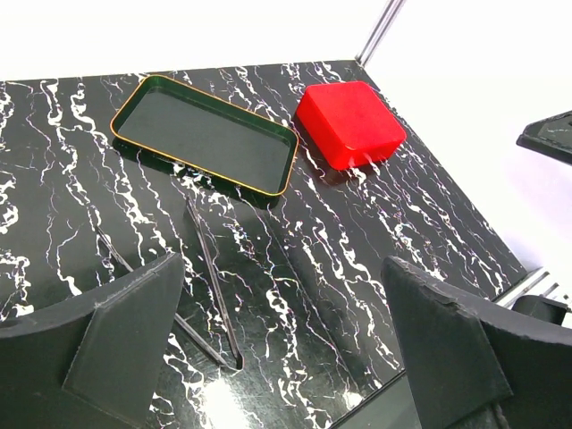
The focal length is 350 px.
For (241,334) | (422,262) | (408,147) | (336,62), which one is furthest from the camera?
(336,62)

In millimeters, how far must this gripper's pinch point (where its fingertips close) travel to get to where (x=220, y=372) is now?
368

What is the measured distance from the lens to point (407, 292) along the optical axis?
0.121m

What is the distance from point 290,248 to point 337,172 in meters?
0.224

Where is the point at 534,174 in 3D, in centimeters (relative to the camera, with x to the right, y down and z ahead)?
(53.9, -9.4, 75.3)

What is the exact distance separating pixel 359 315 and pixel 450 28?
2.297ft

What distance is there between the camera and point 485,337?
73mm

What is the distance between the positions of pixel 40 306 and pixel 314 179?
0.483 metres

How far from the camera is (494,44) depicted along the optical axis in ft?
2.439

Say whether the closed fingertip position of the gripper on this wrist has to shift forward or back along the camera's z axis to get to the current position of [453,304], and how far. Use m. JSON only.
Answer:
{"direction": "back", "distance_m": 0.059}

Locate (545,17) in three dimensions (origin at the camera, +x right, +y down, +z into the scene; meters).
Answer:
(0.496, -0.385, 0.664)

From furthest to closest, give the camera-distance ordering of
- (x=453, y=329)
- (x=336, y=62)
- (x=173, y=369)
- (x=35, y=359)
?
(x=336, y=62) → (x=173, y=369) → (x=453, y=329) → (x=35, y=359)

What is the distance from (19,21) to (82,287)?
0.435 metres

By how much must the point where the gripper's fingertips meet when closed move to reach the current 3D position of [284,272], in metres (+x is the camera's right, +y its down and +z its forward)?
(-0.002, 0.068, 0.415)

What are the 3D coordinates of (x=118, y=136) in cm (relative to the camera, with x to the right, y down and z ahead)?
(-27.4, -13.2, 56.1)

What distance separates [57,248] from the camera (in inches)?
18.37

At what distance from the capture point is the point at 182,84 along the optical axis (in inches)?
26.38

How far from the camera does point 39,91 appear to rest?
1.920 feet

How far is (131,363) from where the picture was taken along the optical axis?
100 mm

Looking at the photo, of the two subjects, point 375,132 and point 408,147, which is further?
point 408,147

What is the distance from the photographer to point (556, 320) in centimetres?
49.4

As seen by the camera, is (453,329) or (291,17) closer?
(453,329)

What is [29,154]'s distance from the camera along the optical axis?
522 millimetres

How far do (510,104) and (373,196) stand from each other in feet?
1.219

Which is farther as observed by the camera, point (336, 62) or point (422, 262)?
point (336, 62)

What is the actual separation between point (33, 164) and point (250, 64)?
503 mm

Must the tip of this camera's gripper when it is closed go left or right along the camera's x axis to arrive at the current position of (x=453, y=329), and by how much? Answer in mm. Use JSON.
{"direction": "right", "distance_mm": 44}
